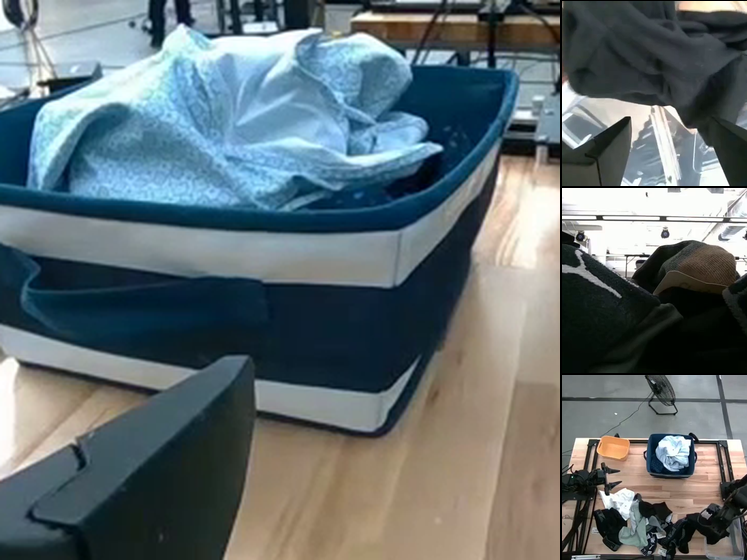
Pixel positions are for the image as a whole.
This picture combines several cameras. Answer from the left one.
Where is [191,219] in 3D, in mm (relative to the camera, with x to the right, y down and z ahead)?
(-33, -24, 280)

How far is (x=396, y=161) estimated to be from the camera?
37.0cm

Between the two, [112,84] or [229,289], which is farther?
[112,84]

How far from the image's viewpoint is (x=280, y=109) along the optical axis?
37.7 cm

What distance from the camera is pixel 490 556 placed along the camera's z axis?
0.888ft

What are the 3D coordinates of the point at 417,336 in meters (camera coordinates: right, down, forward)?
(0.067, 0.027, 0.328)

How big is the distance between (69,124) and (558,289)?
0.324 meters

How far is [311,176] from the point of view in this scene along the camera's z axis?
0.362 meters

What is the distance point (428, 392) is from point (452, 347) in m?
0.047

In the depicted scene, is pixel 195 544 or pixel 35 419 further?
pixel 35 419

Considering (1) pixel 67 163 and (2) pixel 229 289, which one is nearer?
(2) pixel 229 289

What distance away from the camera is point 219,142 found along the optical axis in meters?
0.376

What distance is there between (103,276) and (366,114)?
191mm

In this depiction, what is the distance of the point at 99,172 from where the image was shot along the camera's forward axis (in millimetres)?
387

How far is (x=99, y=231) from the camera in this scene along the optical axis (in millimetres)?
305

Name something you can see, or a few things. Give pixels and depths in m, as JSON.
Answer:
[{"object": "pale blue-white shirt", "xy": [253, 107], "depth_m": 0.380}]

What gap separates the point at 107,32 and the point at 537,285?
423.6 centimetres

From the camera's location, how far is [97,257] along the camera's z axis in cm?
31.7
